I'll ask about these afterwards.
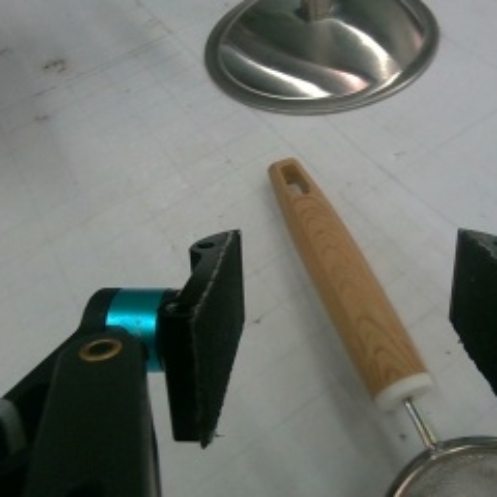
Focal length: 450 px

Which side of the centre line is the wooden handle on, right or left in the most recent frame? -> right
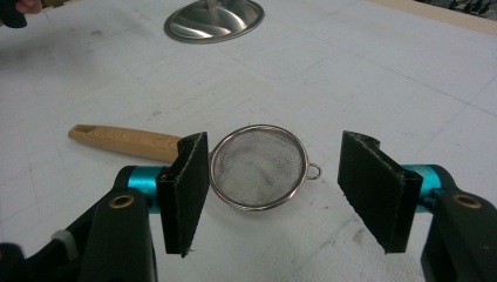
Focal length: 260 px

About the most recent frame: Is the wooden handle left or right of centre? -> left
